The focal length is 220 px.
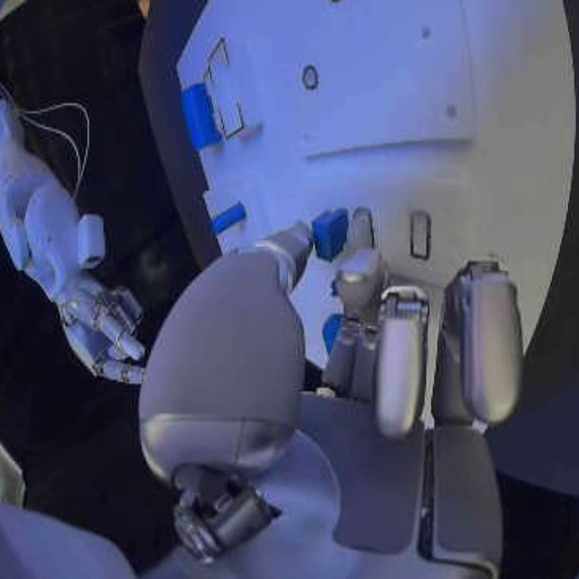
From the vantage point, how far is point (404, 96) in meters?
0.08

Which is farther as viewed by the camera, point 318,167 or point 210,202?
point 210,202

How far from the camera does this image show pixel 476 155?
7.0cm

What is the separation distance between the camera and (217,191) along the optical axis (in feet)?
0.94

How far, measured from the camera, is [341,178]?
136mm

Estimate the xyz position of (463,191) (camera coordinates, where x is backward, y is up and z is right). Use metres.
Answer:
(-0.082, 0.038, 0.086)

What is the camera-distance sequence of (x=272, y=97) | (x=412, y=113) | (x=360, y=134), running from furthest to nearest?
(x=272, y=97) > (x=360, y=134) > (x=412, y=113)

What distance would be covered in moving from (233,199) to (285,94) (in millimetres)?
146

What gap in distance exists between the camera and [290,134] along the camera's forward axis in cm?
14.9

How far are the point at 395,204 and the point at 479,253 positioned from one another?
54 mm

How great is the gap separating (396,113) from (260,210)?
0.16 m

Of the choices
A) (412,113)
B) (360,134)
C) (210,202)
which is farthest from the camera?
(210,202)

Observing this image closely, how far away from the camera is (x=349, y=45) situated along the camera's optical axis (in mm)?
86

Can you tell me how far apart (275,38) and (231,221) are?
0.483 feet

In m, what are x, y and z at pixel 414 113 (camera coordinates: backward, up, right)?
(-0.081, 0.069, 0.060)

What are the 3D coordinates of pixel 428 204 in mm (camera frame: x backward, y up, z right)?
(-99, 36, 75)

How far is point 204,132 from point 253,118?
0.08m

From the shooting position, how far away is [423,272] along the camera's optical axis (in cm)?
11.8

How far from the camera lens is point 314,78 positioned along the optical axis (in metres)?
0.11

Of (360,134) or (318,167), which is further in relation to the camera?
(318,167)

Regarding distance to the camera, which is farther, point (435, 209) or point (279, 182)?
point (279, 182)

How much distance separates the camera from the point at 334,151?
130mm

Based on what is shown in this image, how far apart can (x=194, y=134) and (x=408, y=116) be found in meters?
0.22
